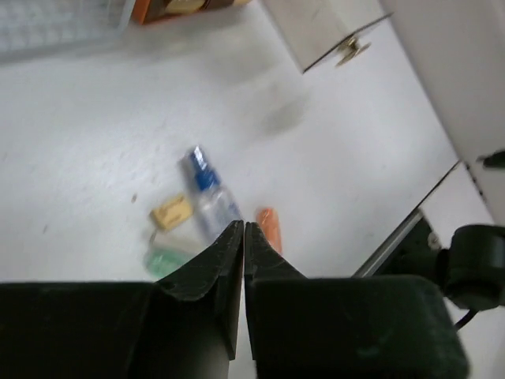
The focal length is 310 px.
> Along the direction of approach, how far does the blue cap @ (206, 177) lie ahead of the tips in mm? Number only.
116
> Is the tool tip left of the blue cap @ (206, 177)?
No
